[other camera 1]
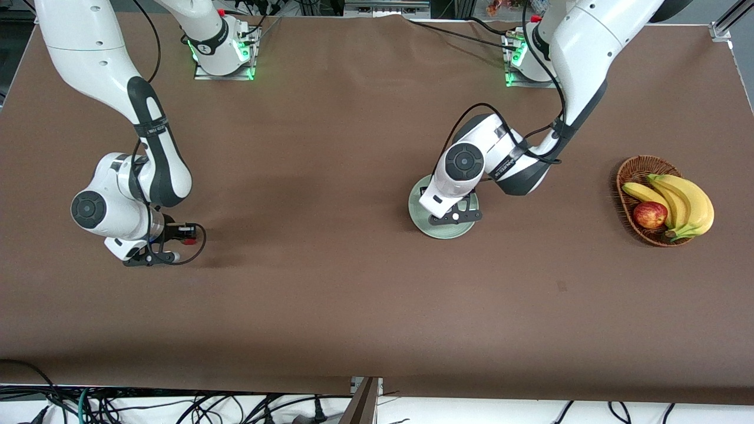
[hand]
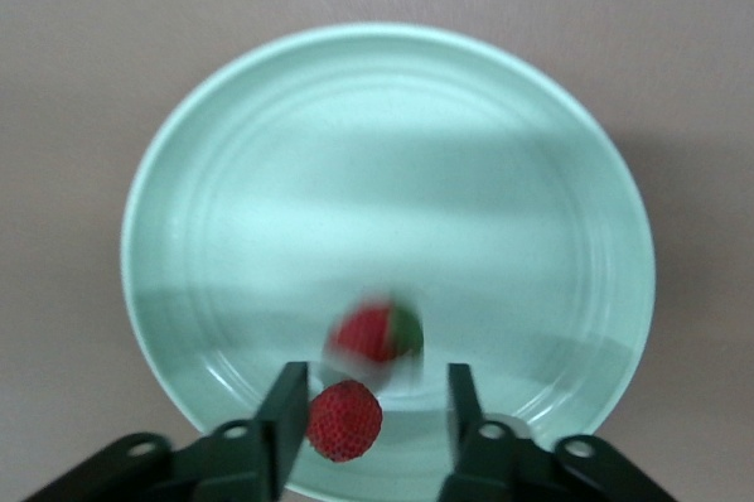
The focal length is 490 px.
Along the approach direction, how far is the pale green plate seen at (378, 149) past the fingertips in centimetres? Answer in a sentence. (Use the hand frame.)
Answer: The along-axis distance from the fingertips to the pale green plate seen at (378, 149) works out to 3.1 cm.
